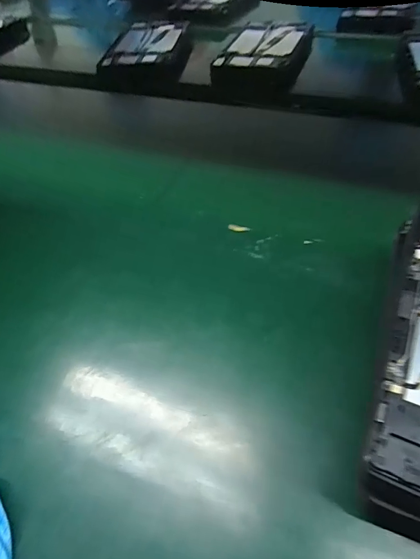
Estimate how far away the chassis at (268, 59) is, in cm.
79.2
